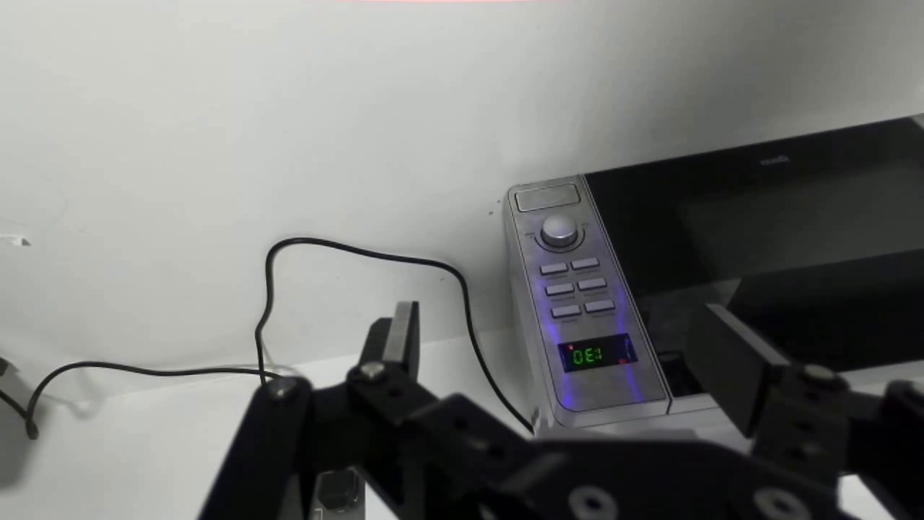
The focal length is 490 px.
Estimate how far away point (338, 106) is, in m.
0.421
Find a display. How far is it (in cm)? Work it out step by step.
Location: (604, 351)
Opposite edges: (561, 358), (632, 347)
Apparent span = √((632 - 561)² + (358 - 347)²) = 72 px
True span ≈ 5.3 cm
Distance = focal length × true span / apparent span = 490 × 5.3 / 72 = 36.1 cm
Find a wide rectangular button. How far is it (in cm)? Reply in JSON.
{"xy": [598, 305], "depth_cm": 39.4}
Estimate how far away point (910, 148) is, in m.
0.452
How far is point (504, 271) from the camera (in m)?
0.619
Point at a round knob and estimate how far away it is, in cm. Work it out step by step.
Location: (559, 226)
Opposite edges: (541, 231), (577, 231)
Apparent span = 577 - 541 = 36 px
True span ≈ 3.1 cm
Distance = focal length × true span / apparent span = 490 × 3.1 / 36 = 42.2 cm
